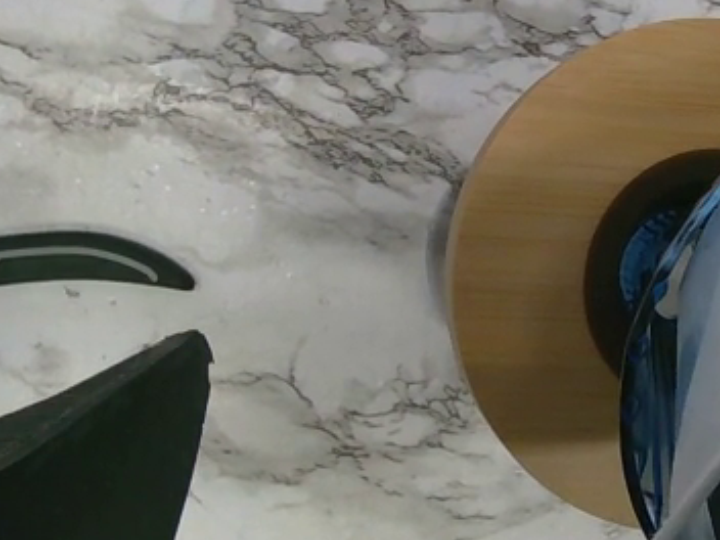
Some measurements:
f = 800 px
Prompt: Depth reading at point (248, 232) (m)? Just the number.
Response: 0.310

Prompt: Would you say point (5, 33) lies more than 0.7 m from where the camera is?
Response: no

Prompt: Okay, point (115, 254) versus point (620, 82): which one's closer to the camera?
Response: point (620, 82)

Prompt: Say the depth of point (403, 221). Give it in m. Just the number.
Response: 0.313

